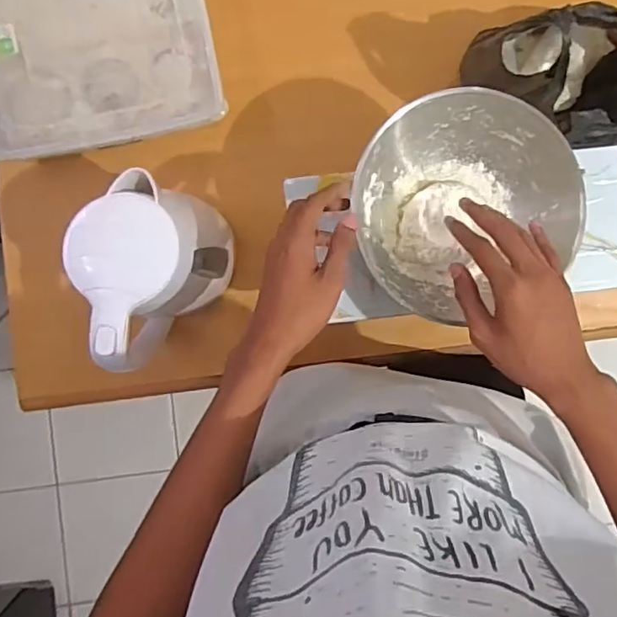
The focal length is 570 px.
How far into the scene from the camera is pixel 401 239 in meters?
0.570

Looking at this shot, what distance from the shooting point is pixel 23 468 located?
1692 millimetres

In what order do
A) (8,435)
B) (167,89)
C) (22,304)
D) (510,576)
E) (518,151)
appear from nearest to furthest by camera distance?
(510,576) → (518,151) → (167,89) → (22,304) → (8,435)

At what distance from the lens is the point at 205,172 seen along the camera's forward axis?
2.388 feet

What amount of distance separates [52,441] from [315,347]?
3.131 feet

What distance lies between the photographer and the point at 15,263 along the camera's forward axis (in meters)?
0.732

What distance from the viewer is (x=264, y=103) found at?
72.4cm

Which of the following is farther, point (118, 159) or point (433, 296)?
point (118, 159)

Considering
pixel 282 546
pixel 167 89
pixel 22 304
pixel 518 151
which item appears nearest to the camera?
pixel 282 546

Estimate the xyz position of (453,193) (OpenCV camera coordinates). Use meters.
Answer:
(0.147, -0.117, 0.555)

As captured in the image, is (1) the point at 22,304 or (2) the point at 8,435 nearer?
(1) the point at 22,304

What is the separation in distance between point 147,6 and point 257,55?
0.471 feet

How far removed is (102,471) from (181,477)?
125.8 cm

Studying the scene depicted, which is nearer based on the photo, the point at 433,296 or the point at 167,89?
the point at 433,296

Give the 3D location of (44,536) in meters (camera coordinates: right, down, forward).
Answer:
(-0.718, 0.619, 1.718)

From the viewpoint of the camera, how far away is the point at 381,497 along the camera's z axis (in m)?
0.337

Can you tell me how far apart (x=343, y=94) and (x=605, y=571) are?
0.613 meters

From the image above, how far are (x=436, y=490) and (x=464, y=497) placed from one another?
17 millimetres

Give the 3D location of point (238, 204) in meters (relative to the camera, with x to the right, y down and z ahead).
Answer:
(-0.090, -0.139, 0.758)

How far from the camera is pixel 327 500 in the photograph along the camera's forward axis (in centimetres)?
35.6

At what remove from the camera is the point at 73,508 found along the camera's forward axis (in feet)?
5.030

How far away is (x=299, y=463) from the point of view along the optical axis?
1.318 ft

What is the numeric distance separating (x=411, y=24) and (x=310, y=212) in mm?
392
